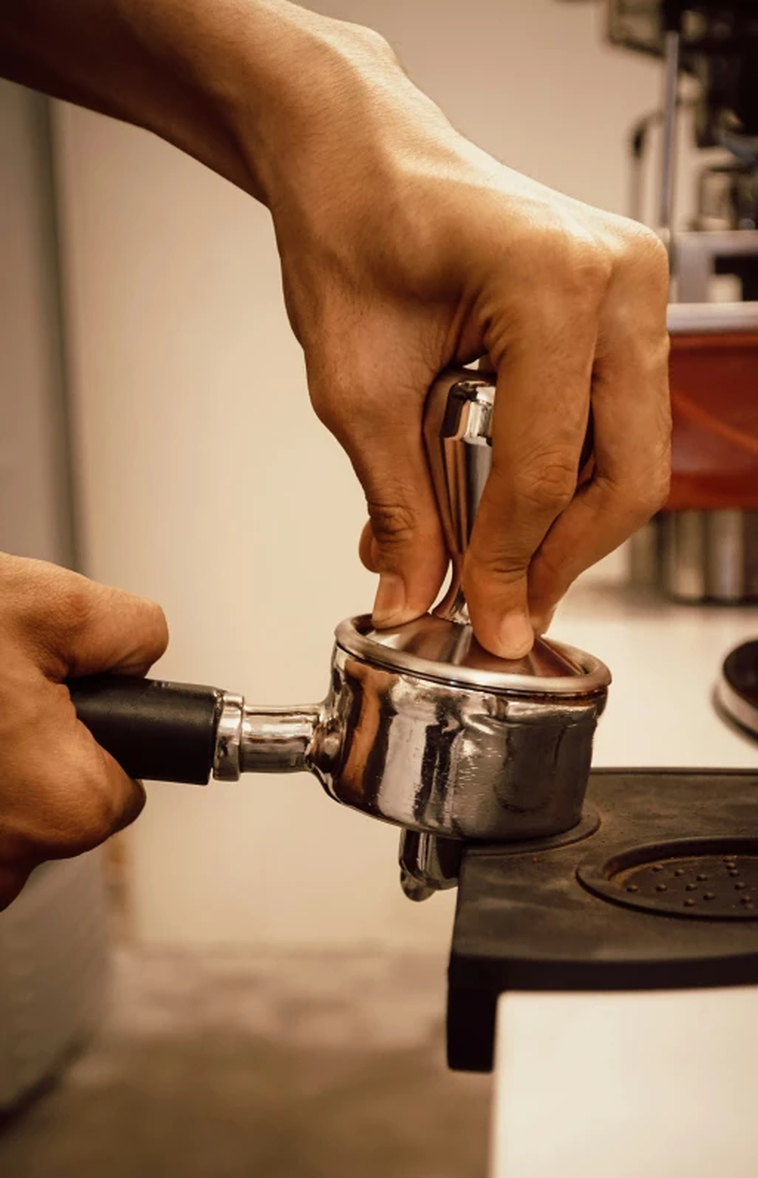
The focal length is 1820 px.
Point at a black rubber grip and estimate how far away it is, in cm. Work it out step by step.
Location: (151, 724)
Endpoints: (68, 688), (214, 748)
Size in the image = sqrt((214 - 68)**2 + (748 - 688)**2) = 158 px
Actual size ~ 4.1 cm
Depth = focal length * actual size / size in the image = 1820 * 4.1 / 158 = 47.2 cm
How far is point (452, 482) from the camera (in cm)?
47.5
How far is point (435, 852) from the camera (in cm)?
45.9
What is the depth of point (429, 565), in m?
0.492
